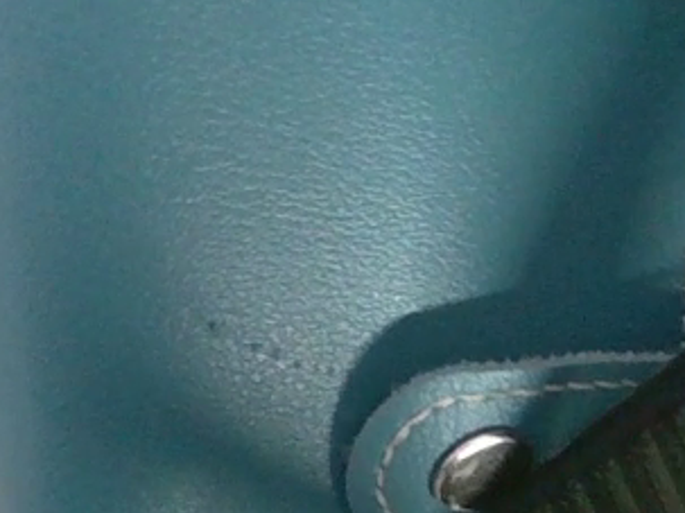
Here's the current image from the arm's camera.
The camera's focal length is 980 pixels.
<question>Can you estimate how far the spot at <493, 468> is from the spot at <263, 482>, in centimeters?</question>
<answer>Approximately 2.3 centimeters.</answer>
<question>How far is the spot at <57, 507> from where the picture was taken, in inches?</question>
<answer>3.3 inches.</answer>
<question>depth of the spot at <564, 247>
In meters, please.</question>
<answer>The spot at <564, 247> sits about 0.093 meters away.</answer>
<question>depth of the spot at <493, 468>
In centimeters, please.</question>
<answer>9.6 centimeters or so.</answer>
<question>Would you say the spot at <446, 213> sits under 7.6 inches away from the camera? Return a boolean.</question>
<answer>true</answer>
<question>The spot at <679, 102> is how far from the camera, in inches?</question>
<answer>Looks like 3.6 inches.</answer>
